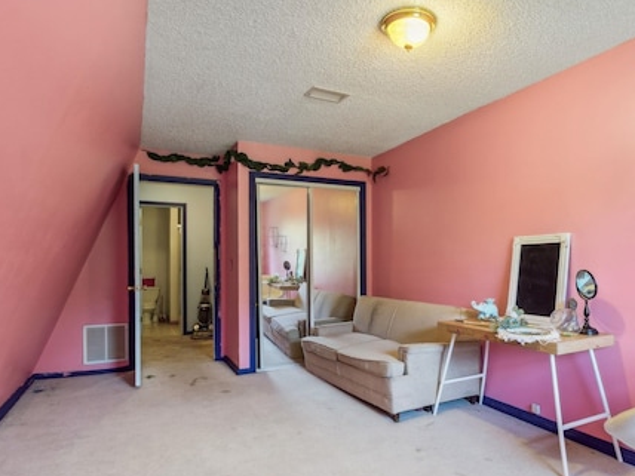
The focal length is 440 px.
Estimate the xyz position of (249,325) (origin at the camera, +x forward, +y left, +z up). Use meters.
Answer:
(4.96, 0.72, -0.99)

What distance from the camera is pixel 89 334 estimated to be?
519 cm

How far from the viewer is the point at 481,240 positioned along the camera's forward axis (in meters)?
3.69

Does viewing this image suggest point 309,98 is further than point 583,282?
Yes

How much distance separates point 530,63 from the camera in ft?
9.57

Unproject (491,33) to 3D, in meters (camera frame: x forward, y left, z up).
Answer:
(2.59, -1.05, 1.21)

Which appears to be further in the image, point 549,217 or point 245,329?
point 245,329

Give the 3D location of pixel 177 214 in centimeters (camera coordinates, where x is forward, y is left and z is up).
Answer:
(809, 239, 38)

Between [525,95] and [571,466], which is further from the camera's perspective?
[525,95]

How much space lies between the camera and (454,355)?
3507 mm

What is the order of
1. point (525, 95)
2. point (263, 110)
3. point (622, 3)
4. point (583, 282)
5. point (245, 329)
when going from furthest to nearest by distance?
point (245, 329)
point (263, 110)
point (525, 95)
point (583, 282)
point (622, 3)

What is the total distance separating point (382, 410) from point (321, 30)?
9.18ft

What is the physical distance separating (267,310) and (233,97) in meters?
3.03

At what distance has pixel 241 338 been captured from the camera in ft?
16.1

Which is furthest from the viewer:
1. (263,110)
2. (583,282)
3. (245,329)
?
(245,329)

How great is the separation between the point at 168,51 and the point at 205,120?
1322mm

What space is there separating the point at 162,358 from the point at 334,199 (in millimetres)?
3005

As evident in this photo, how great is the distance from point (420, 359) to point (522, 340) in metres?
1.04

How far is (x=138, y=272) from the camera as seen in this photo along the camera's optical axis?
4.50 metres

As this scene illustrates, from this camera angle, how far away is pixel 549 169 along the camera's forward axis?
308cm

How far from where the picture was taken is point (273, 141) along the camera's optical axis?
5.02 m

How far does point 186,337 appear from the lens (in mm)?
7328

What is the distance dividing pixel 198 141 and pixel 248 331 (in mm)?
2131
